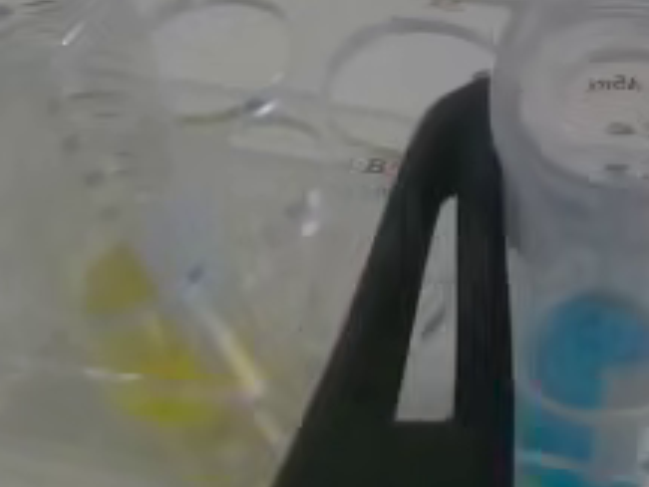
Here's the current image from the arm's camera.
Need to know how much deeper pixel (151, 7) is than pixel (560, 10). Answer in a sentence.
It's 0.176 meters farther away.
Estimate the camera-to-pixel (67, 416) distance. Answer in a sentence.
The depth is 0.218 meters.
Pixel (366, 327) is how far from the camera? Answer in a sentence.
Pixel (366, 327) sits about 0.093 meters away.
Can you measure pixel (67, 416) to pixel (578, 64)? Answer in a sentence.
That's roughly 0.144 meters.
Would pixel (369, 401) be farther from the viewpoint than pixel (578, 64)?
Nope
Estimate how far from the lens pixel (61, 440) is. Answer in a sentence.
The depth is 0.216 meters.
